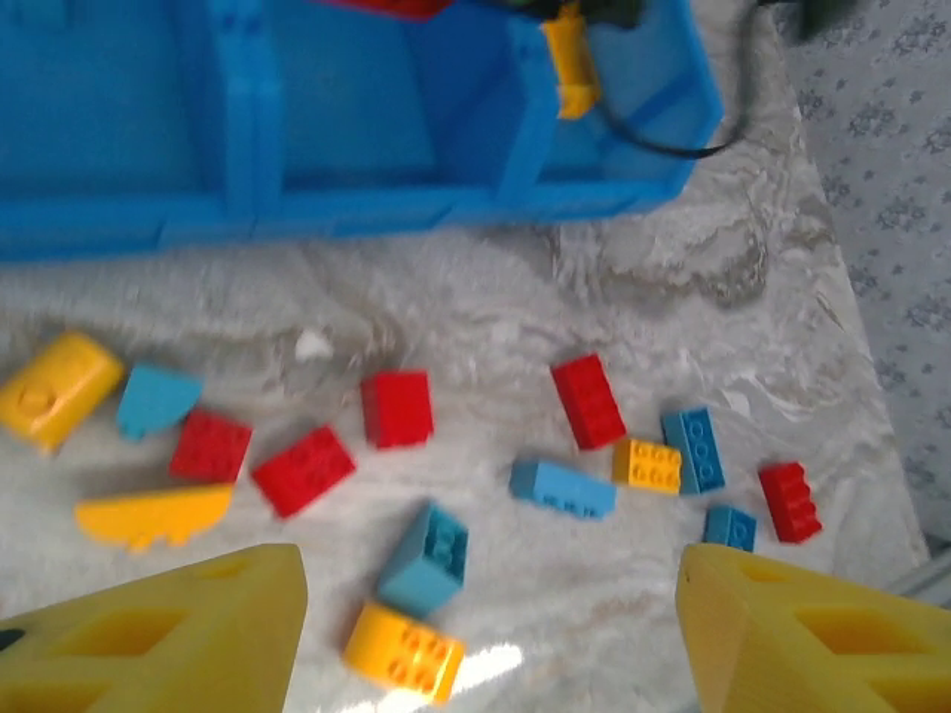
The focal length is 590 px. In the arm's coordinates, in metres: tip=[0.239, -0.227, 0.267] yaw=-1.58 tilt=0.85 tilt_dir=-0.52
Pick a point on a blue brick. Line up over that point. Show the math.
Blue brick: pixel (433, 557)
Where the gripper would land: (257, 536)
Gap right in the picture ≈ 0.088 m
Gap up in the picture ≈ -0.011 m
Picture right, in the arm's axes = (cos(yaw), sin(yaw)) = (cos(-1.58), sin(-1.58)) = (-0.009, -1.000)
Picture up, in the arm's axes = (-sin(yaw), cos(yaw)) = (1.000, -0.009)
Move = gap right × picture right + gap up × picture up = 0.088 × (-0.009, -1.000) + (-0.011) × (1.000, -0.009) = (-0.012, -0.088) m
New position = tip + move = (0.239, -0.227) + (-0.012, -0.088) = (0.227, -0.315) m
Distance to move = √((-0.012)² + (-0.088)²) = 0.089 m
Lined up before moving (within 0.02 m)? 0.089 ≥ 0.02, so no
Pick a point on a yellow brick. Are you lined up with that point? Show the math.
Yellow brick: pixel (404, 648)
Where the gripper would land: (257, 536)
Gap right in the picture ≈ 0.071 m
Gap up in the picture ≈ -0.054 m
Picture right, in the arm's axes = (cos(yaw), sin(yaw)) = (cos(-1.58), sin(-1.58)) = (-0.009, -1.000)
Picture up, in the arm's axes = (-sin(yaw), cos(yaw)) = (1.000, -0.009)
Move = gap right × picture right + gap up × picture up = 0.071 × (-0.009, -1.000) + (-0.054) × (1.000, -0.009) = (-0.055, -0.071) m
New position = tip + move = (0.239, -0.227) + (-0.055, -0.071) = (0.184, -0.298) m
Distance to move = √((-0.055)² + (-0.071)²) = 0.090 m
Lined up (within 0.02 m)? 0.090 ≥ 0.02, so no
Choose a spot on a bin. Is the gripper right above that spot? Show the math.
Bin: pixel (373, 208)
Where the gripper would land: (257, 536)
Gap right in the picture ≈ 0.034 m
Gap up in the picture ≈ 0.171 m
Picture right, in the arm's axes = (cos(yaw), sin(yaw)) = (cos(-1.58), sin(-1.58)) = (-0.009, -1.000)
Picture up, in the arm's axes = (-sin(yaw), cos(yaw)) = (1.000, -0.009)
Move = gap right × picture right + gap up × picture up = 0.034 × (-0.009, -1.000) + 0.171 × (1.000, -0.009) = (0.171, -0.036) m
New position = tip + move = (0.239, -0.227) + (0.171, -0.036) = (0.410, -0.263) m
Distance to move = √(0.171² + (-0.036)²) = 0.175 m
Lined up (within 0.02 m)? 0.175 ≥ 0.02, so no
